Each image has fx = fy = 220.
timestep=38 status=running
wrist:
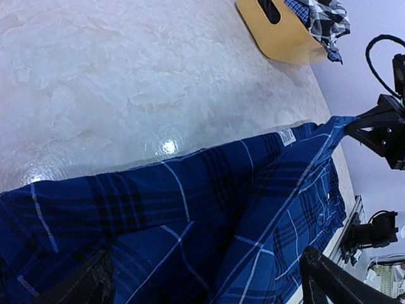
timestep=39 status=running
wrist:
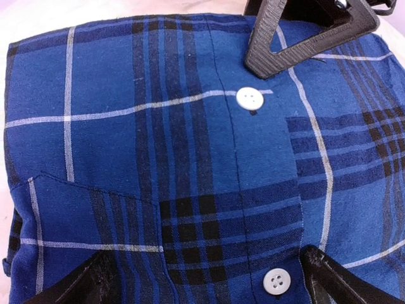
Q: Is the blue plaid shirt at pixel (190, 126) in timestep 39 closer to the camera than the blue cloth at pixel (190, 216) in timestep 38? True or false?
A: True
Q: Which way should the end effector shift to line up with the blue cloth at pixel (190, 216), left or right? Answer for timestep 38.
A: left
